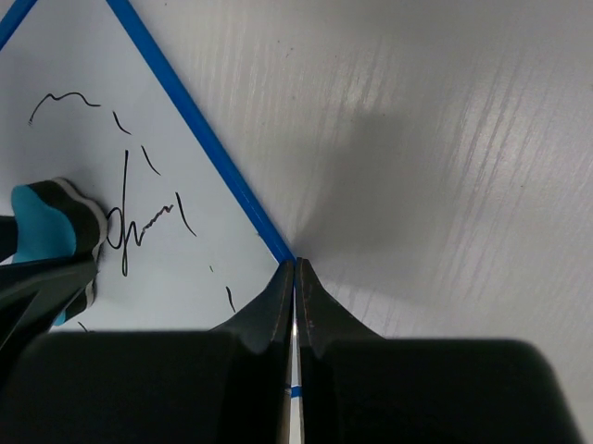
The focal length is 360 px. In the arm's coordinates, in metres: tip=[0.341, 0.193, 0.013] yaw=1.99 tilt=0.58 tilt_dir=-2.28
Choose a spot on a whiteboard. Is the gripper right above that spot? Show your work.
Whiteboard: pixel (202, 250)
Going straight down, the gripper lands at: (297, 265)
Offset right in the image ≈ -0.044 m
Offset up in the image ≈ 0.002 m
Image right, in the arm's axes = (cos(yaw), sin(yaw)) = (cos(1.99), sin(1.99)) = (-0.407, 0.913)
Image up, in the arm's axes = (-sin(yaw), cos(yaw)) = (-0.913, -0.407)
Move = offset right × image right + offset up × image up = -0.044 × (-0.407, 0.913) + 0.002 × (-0.913, -0.407) = (0.016, -0.041) m
Target = tip + move = (0.341, 0.193) + (0.016, -0.041) = (0.357, 0.152) m
Distance to move = √(0.016² + (-0.041)²) = 0.044 m
Lined up (within 0.02 m)? 0.044 ≥ 0.02, so no
